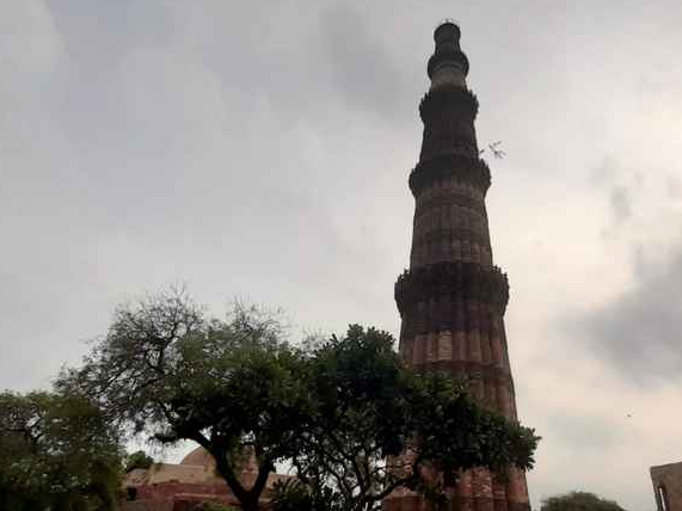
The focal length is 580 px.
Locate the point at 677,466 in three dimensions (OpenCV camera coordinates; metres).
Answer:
(14.53, 9.04, 23.14)

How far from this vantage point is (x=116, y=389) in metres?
25.3

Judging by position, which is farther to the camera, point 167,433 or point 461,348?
point 461,348

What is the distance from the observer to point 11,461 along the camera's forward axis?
28376 millimetres

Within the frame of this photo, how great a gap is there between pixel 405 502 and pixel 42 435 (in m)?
18.8

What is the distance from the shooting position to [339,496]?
13.3 meters

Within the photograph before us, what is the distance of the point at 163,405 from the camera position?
23.5 metres

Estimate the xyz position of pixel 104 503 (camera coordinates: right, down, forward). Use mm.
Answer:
(-12683, 13473, 31375)

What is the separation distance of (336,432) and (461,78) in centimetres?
3886

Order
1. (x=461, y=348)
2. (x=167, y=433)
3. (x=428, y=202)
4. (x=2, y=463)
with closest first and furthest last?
(x=167, y=433) → (x=2, y=463) → (x=461, y=348) → (x=428, y=202)

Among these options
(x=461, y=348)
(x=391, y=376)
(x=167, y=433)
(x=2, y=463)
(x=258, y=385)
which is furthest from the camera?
(x=461, y=348)

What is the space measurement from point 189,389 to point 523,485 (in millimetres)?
22739

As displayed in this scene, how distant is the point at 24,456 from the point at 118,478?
516cm

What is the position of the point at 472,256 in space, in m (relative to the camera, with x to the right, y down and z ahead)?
(8.75, 0.13, 38.11)

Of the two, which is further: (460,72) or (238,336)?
(460,72)

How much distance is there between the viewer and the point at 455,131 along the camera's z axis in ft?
142

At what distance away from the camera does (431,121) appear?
44.9m

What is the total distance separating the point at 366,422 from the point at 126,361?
15269 mm

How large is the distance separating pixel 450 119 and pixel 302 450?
33.9 m

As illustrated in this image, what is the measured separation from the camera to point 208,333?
24.4 m

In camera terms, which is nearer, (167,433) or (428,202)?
(167,433)

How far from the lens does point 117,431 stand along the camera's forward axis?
25400mm

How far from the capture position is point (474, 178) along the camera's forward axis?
4144 cm
